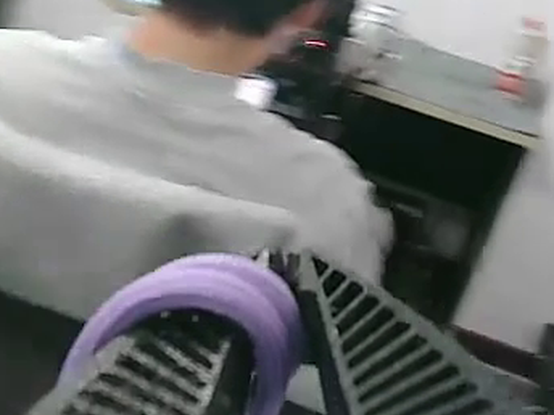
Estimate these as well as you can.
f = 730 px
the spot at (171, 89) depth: 0.670 metres
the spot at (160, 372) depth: 0.106 metres
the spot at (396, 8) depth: 1.945 metres
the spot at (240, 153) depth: 0.683 metres
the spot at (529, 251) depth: 1.897 metres
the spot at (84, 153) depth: 0.664 metres
